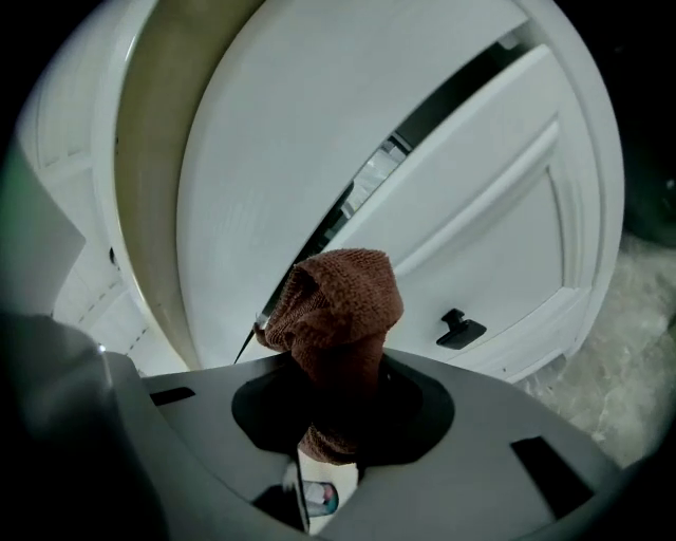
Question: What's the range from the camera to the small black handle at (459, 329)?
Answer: 9.3 cm

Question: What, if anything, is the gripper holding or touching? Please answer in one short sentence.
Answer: The gripper is holding a bunched brown cloth.

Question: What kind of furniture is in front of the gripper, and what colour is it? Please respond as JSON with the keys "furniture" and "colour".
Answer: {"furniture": "drawer", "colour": "white"}

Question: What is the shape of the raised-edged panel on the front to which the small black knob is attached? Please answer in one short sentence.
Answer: The panel is rectangular, although the wide-angle lens makes it look curved.

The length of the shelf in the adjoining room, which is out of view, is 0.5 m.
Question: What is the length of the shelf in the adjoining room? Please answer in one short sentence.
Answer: The shelf in the adjoining room is 0.5 m long.

